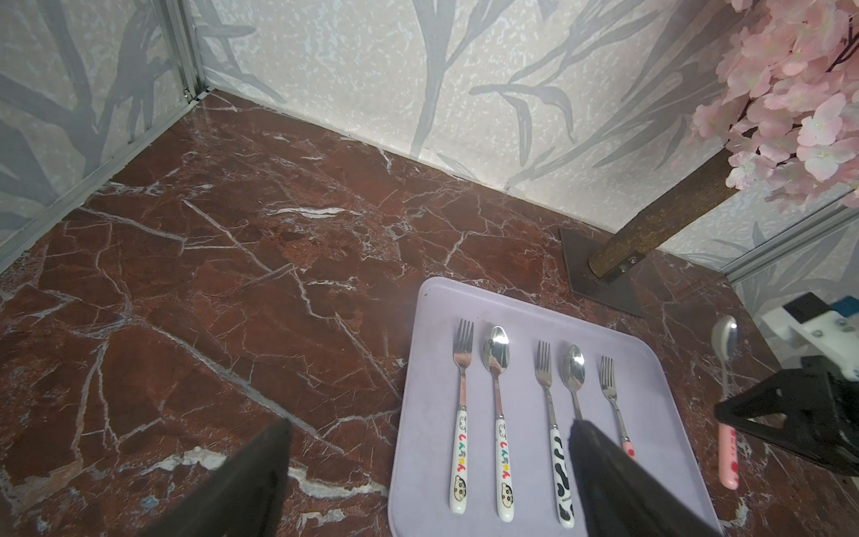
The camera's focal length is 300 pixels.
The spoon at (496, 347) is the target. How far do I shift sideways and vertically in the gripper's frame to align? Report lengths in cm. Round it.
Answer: 8 centimetres right, 16 centimetres down
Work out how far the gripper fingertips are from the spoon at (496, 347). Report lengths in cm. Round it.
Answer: Around 28 centimetres
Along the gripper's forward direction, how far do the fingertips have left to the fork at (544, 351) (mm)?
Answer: Around 249 millimetres
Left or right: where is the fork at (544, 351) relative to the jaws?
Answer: Right
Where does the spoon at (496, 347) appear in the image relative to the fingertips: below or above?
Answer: Above
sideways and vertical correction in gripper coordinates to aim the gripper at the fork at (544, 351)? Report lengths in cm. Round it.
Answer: 16 centimetres right, 19 centimetres down
